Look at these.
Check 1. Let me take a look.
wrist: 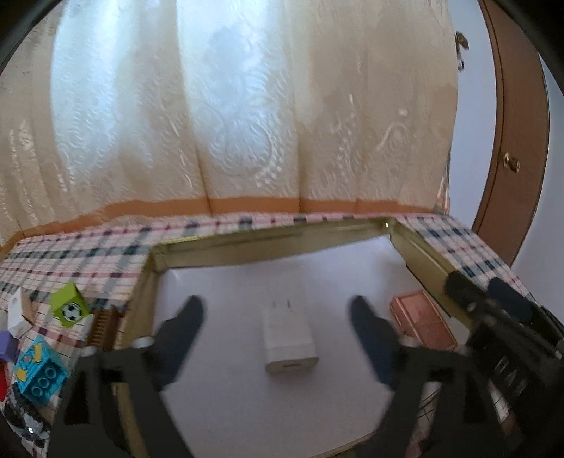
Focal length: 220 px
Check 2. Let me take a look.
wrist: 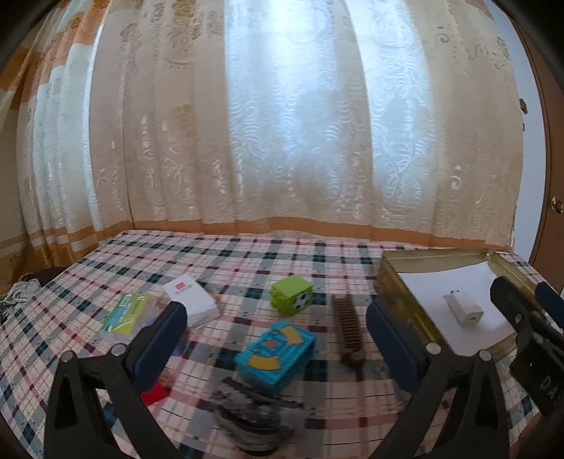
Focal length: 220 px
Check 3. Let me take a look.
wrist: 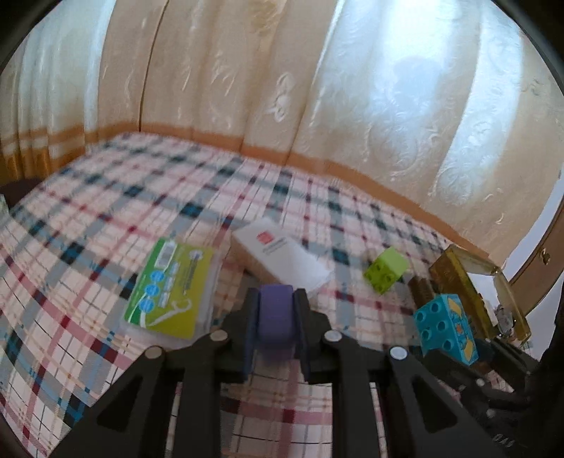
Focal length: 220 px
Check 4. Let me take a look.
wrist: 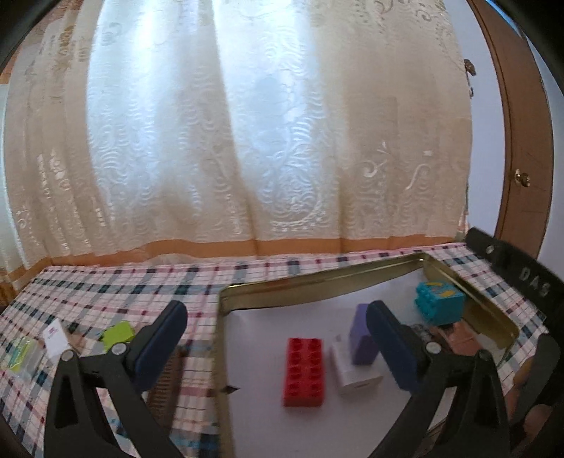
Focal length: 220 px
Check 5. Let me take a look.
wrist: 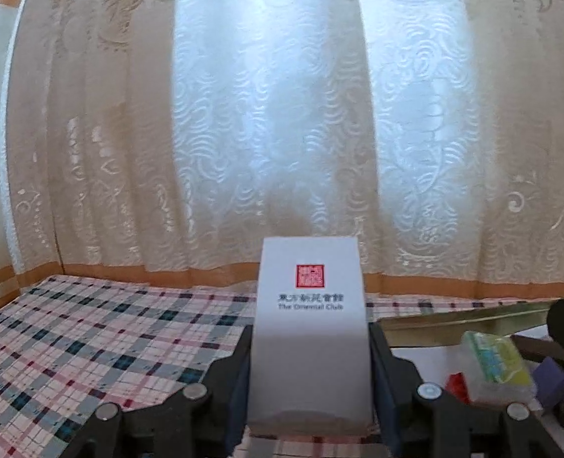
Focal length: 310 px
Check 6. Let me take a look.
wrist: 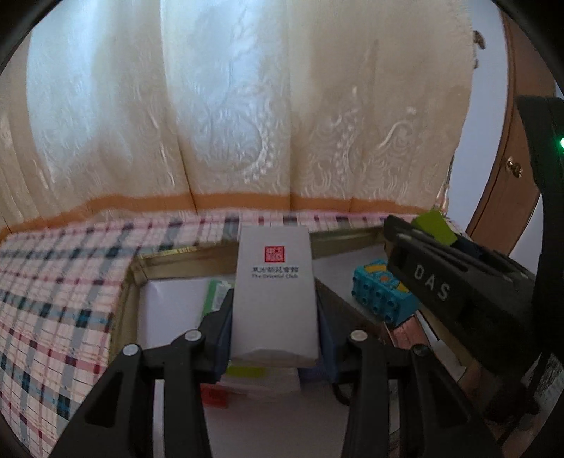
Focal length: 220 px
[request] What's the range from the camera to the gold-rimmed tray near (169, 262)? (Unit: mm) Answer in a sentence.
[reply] The gold-rimmed tray near (169, 262) is at a depth of 186 millimetres.
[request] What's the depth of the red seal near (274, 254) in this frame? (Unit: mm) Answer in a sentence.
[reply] The estimated depth of the red seal near (274, 254) from the camera is 117 millimetres.
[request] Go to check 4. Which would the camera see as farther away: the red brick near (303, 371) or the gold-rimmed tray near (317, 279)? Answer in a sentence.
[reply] Comparing how far the red brick near (303, 371) and the gold-rimmed tray near (317, 279) are from the camera, the farther is the gold-rimmed tray.
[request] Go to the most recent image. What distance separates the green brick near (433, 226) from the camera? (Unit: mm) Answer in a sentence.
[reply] The green brick near (433, 226) is at a depth of 124 millimetres.
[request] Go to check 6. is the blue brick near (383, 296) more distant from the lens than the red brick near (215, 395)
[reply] yes
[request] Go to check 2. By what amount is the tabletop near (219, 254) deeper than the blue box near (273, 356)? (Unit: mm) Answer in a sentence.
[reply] The offset in depth of the tabletop near (219, 254) relative to the blue box near (273, 356) is 230 millimetres.
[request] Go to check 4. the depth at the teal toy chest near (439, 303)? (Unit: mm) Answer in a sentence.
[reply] The distance from the camera to the teal toy chest near (439, 303) is 167 millimetres.
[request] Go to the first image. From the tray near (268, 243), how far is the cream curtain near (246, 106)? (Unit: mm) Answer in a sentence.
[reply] The direct distance between the tray near (268, 243) and the cream curtain near (246, 106) works out to 184 millimetres.
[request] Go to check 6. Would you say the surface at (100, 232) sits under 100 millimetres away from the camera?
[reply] no
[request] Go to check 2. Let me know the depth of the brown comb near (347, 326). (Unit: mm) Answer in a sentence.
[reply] Relative to the camera, the brown comb near (347, 326) sits at a depth of 201 millimetres.
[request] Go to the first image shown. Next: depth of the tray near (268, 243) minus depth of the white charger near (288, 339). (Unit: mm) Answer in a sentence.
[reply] The difference in camera distance, the tray near (268, 243) minus the white charger near (288, 339), is 90 millimetres.
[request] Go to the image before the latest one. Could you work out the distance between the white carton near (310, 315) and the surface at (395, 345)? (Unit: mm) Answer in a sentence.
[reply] The distance separating the white carton near (310, 315) and the surface at (395, 345) is roughly 207 millimetres.
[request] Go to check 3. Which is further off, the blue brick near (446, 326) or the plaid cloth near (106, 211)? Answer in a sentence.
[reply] When the blue brick near (446, 326) and the plaid cloth near (106, 211) are compared by camera distance, the farther is the plaid cloth.
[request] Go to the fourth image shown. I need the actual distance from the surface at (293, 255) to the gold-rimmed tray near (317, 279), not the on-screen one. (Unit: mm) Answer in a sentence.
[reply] A straight line from the surface at (293, 255) to the gold-rimmed tray near (317, 279) would be 129 millimetres long.
